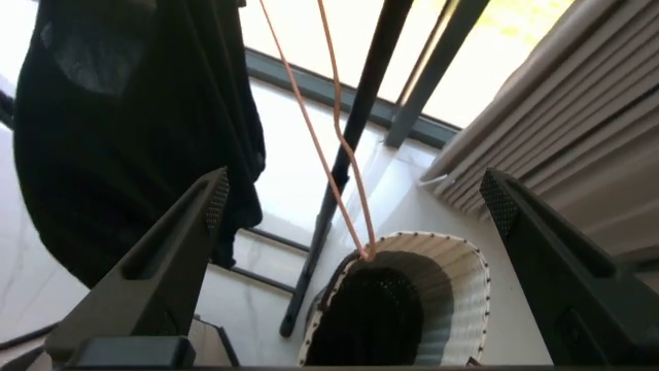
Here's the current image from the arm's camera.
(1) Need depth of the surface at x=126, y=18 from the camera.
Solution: 0.357 m
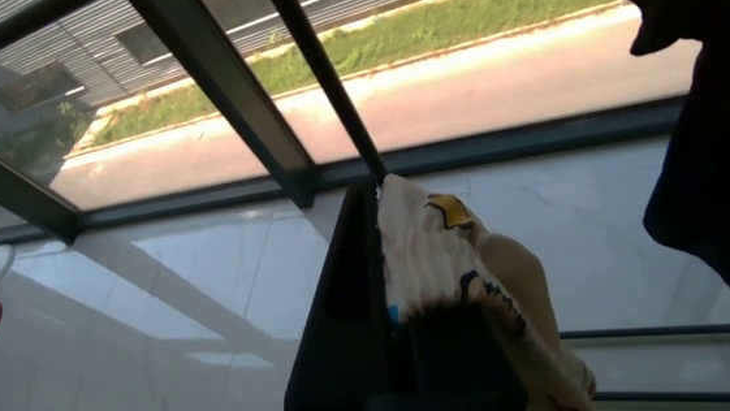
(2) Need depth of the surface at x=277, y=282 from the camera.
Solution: 1.262 m
